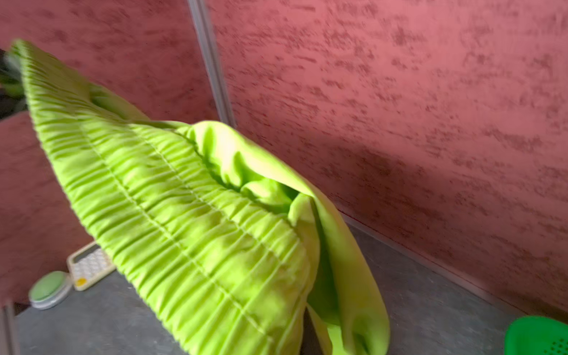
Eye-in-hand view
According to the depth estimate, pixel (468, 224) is 18.8 inches from the camera.
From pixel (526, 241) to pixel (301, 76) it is 20.4 inches.
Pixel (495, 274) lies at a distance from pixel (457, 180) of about 8.5 inches.
